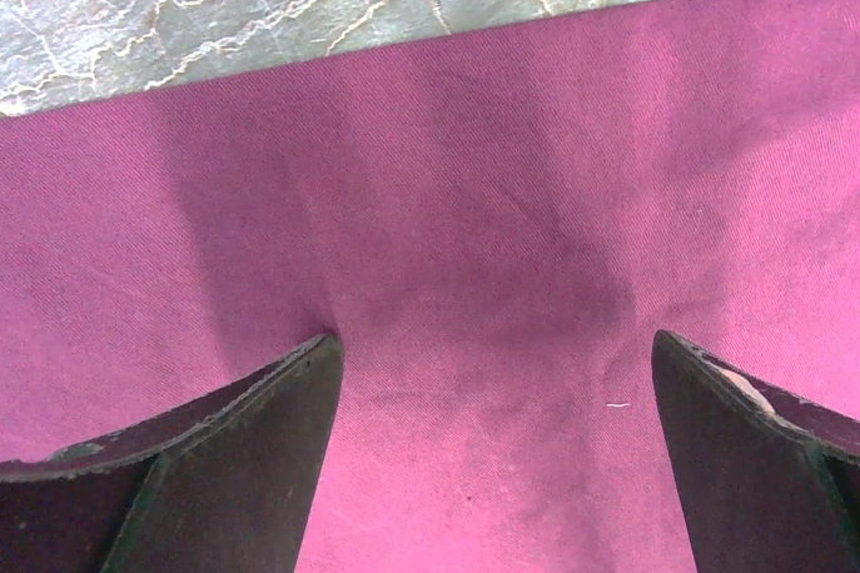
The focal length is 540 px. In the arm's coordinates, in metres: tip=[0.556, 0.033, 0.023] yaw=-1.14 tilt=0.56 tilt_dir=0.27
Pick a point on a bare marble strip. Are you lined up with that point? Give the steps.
Bare marble strip: pixel (73, 35)
Where the gripper would land: (491, 331)
Offset right in the image ~ -0.092 m
Offset up in the image ~ 0.078 m
Image right, in the arm's axes = (cos(yaw), sin(yaw)) = (cos(-1.14), sin(-1.14)) = (0.418, -0.909)
Image up, in the arm's axes = (-sin(yaw), cos(yaw)) = (0.909, 0.418)
Move = offset right * image right + offset up * image up = -0.092 * (0.418, -0.909) + 0.078 * (0.909, 0.418) = (0.032, 0.116) m
Goal = tip + move = (0.556, 0.033) + (0.032, 0.116) = (0.588, 0.149) m
Length of the move = sqrt(0.032**2 + 0.116**2) = 0.120 m
Lined up (within 0.02 m)? 0.120 >= 0.02, so no
